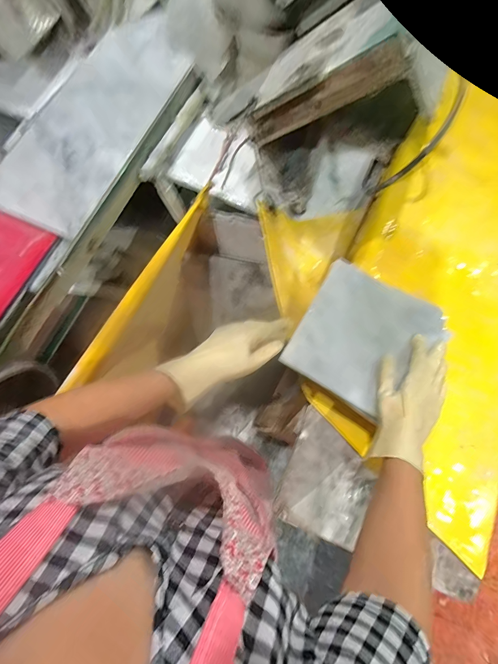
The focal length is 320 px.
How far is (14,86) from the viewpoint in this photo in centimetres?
76.9

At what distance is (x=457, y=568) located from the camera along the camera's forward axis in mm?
457

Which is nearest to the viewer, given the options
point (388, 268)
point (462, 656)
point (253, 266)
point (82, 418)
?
point (82, 418)

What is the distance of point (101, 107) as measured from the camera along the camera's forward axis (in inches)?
25.82

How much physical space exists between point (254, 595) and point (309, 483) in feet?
0.936

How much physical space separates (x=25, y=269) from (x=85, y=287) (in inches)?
10.69

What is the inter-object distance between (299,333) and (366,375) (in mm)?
119

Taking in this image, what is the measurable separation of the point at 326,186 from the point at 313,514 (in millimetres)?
656

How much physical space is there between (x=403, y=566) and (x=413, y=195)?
2.010 ft

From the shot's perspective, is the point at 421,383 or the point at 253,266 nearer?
the point at 421,383

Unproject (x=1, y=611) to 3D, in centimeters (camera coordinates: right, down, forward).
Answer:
(-11.1, 12.5, 14.4)

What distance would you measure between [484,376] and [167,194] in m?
0.704

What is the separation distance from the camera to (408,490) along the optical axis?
0.347m

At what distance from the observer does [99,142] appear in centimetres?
61.5

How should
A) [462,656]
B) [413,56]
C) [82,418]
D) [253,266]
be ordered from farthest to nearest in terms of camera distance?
[462,656] > [253,266] > [413,56] > [82,418]

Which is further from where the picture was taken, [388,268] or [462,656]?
[462,656]

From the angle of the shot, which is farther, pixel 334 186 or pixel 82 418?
pixel 334 186

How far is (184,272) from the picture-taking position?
2.636 feet

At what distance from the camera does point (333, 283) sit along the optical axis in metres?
0.506

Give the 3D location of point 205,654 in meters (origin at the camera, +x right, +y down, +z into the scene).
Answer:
(-0.022, 0.165, 0.164)

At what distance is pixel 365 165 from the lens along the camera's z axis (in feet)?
2.414

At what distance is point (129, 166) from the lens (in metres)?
0.632

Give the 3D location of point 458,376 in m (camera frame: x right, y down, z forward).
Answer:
(0.341, 0.073, 0.523)
